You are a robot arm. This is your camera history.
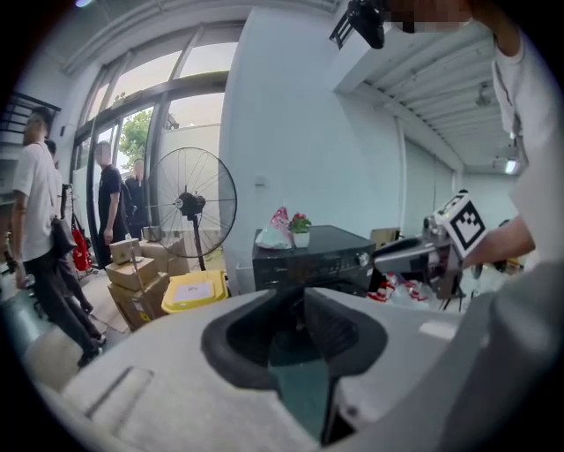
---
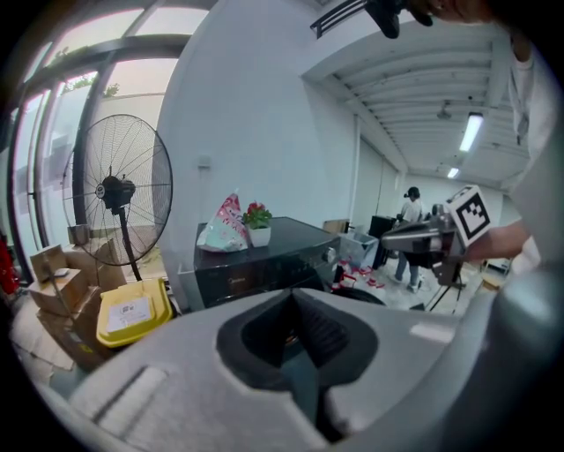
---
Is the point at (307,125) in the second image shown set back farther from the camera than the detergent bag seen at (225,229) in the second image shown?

yep

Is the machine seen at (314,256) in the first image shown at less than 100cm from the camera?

yep

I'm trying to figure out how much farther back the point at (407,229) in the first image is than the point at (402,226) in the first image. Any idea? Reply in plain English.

Taking the point at (402,226) in the first image as the reference, the point at (407,229) in the first image is farther away by 25.5cm.

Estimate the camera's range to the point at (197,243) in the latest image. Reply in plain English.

From where the picture was taken, the point at (197,243) in the latest image is about 33.0cm away.

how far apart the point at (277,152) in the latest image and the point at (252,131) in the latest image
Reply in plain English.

The Euclidean distance from the point at (277,152) in the latest image to the point at (252,131) in the latest image measures 26.9cm.

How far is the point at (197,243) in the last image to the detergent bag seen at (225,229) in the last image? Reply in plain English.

Straight-line distance, the point at (197,243) in the last image to the detergent bag seen at (225,229) in the last image: 8.8cm.

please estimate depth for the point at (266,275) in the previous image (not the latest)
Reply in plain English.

As far as I can tell, the point at (266,275) in the previous image (not the latest) is 48.9cm from the camera.

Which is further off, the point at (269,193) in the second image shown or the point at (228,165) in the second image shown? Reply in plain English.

Depth comparison of the point at (269,193) in the second image shown and the point at (228,165) in the second image shown: the farther is the point at (269,193) in the second image shown.

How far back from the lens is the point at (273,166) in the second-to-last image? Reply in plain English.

The camera is separated from the point at (273,166) in the second-to-last image by 112.1cm.

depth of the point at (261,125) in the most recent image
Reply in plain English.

In camera coordinates, the point at (261,125) in the most recent image has a depth of 93.9cm.

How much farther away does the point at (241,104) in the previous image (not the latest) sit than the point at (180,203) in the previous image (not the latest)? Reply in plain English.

The front-to-back separation from the point at (180,203) in the previous image (not the latest) back to the point at (241,104) in the previous image (not the latest) is 21.2cm.

